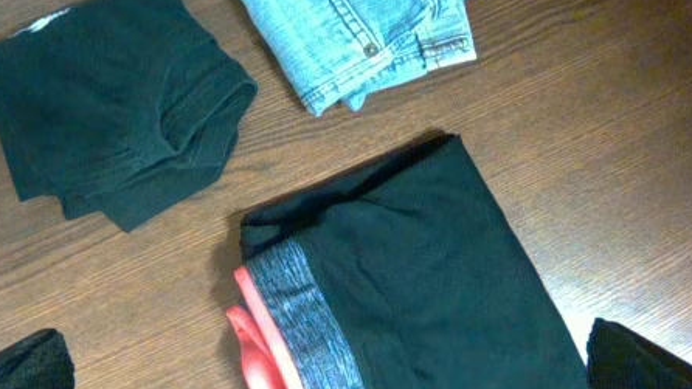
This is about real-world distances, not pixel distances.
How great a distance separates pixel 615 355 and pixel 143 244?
1.043 ft

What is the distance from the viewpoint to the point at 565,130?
391 mm

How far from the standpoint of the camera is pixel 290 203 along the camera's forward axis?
1.168 feet

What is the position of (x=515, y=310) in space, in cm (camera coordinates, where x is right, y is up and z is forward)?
(11.3, -7.8, 35.1)

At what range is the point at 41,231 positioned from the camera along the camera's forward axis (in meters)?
0.338

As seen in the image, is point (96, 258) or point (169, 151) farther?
point (96, 258)

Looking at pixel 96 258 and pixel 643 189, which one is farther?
pixel 643 189

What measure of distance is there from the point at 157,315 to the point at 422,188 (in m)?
0.203

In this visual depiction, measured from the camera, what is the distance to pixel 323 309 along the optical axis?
314mm

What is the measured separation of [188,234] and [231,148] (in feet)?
0.225

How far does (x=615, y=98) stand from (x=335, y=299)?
26.8 cm

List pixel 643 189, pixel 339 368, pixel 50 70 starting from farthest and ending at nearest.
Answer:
pixel 643 189
pixel 50 70
pixel 339 368

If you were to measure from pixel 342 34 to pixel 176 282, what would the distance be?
0.205m

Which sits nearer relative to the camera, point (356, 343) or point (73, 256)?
point (356, 343)

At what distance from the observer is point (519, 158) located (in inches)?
15.12

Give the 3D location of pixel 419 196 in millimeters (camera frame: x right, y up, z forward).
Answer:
(50, -1, 355)

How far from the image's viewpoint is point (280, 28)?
340mm

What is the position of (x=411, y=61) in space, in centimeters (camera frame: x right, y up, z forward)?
(4.5, 9.3, 35.3)

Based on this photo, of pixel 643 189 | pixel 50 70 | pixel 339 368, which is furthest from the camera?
pixel 643 189

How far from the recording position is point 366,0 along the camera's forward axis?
0.343 meters

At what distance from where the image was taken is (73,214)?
0.335m

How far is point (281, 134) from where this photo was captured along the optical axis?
366mm

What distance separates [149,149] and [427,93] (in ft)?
0.672
